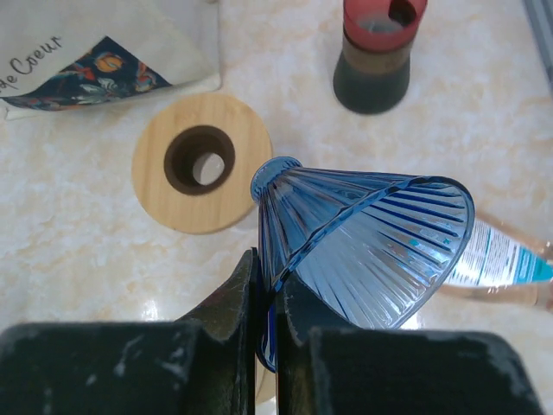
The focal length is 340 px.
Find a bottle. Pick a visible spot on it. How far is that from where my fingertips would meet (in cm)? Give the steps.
Where the fingertips would meet: at (267, 256), depth ≈ 14.9 cm
Bottle: at (504, 265), depth ≈ 30.4 cm
Ahead = object depth - fingertip depth = 30.4 - 14.9 = 15.5 cm
Right of the fingertips ≈ 21.0 cm
Down from the fingertips ≈ 3.0 cm
Straight-line distance = √(ahead² + right² + down²) = √(15.5² + 21.0² + 3.0²) = 26.3 cm
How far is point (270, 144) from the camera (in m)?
0.267
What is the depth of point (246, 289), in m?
0.097
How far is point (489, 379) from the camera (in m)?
0.031
